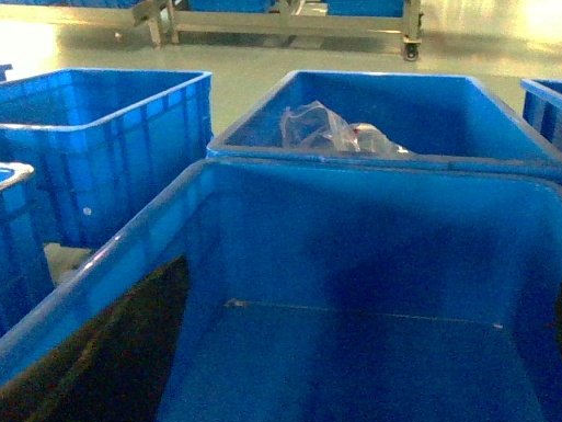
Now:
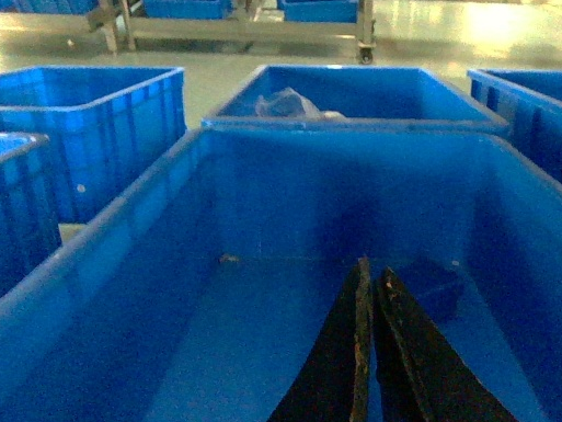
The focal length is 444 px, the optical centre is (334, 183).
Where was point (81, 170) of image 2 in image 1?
[87, 192]
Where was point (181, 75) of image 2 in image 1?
[208, 79]
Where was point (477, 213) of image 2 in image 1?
[526, 275]
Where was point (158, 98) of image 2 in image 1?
[180, 107]
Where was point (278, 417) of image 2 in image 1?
on the gripper
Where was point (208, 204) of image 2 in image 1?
[210, 247]
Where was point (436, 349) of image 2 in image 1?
on the gripper
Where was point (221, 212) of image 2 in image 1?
[228, 253]
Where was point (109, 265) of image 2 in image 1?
hidden
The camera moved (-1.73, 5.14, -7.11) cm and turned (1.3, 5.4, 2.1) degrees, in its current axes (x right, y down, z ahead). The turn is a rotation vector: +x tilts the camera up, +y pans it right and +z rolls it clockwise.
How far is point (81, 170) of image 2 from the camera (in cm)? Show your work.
Match in image 1: (87, 192)
Lens distortion: small
With the camera's turn undone = (87, 192) rotated by (-1.3, -5.4, -2.1) degrees = (29, 213)
Parallax in x = 29 - 81 = -52 px
Pixels from centre = 29 - 334 = -305 px
Depth = (focal length * move right - pixels from centre * move ahead) / parallax = (444 * (-1.73) - (-305) * (-7.11)) / (-52) = (-768.12 - 2168.55) / (-52) = -2936.67 / (-52) = 56.5 cm
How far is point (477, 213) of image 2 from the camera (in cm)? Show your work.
Match in image 1: (526, 275)
Lens distortion: small
With the camera's turn undone = (526, 275) rotated by (-1.3, -5.4, -2.1) degrees = (482, 276)
Parallax in y = 276 - 213 = 63 px
Pixels from centre = 276 - 183 = 93 px
Depth = (focal length * move down - pixels from centre * move ahead) / parallax = (444 * 5.14 - 93 * (-7.11)) / 63 = (2282.16 - (-661.23)) / 63 = 2943.39 / 63 = 46.7 cm
